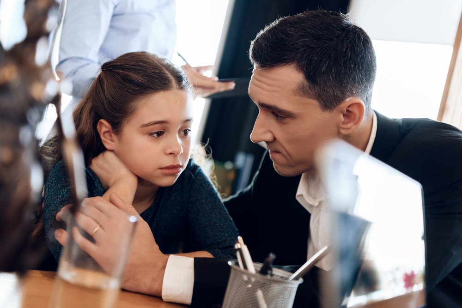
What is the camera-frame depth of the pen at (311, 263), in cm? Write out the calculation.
Edges: (290, 280), (328, 246)
Actual size parallel to the image plane ≈ 6.5 cm
Size in pixels = √((328 - 290)² + (280 - 246)²) = 51 px
Focal length ≈ 1010 px
Distance = focal length · actual size / size in pixels = 1010 · 6.5 / 51 = 128.7 cm
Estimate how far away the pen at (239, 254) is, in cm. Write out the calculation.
Edges: (237, 242), (242, 269)
Actual size parallel to the image plane ≈ 3.6 cm
Size in pixels = √((242 - 237)² + (269 - 242)²) = 27 px
Distance = focal length · actual size / size in pixels = 1010 · 3.6 / 27 = 134.7 cm
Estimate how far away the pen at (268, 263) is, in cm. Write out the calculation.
Edges: (269, 253), (264, 275)
Actual size parallel to the image plane ≈ 2.9 cm
Size in pixels = √((269 - 264)² + (275 - 253)²) = 23 px
Distance = focal length · actual size / size in pixels = 1010 · 2.9 / 23 = 127.3 cm
